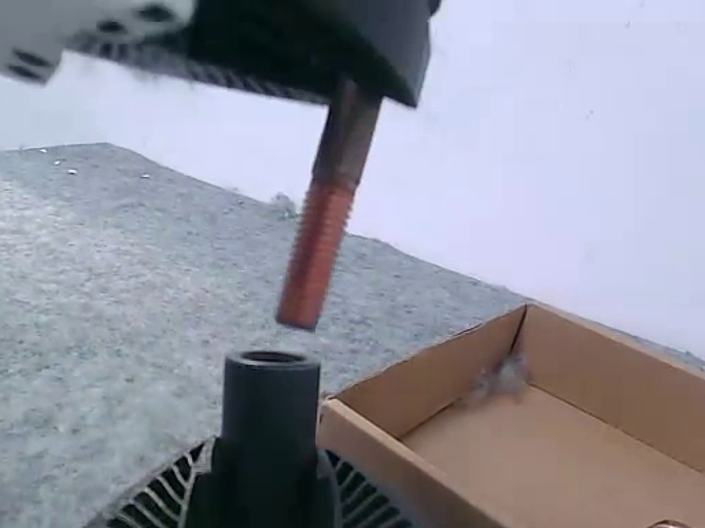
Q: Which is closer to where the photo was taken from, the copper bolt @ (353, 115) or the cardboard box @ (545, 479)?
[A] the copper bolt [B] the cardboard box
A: A
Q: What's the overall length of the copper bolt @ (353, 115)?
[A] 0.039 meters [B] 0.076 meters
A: A
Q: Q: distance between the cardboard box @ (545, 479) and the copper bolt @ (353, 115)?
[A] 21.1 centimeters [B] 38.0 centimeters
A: A
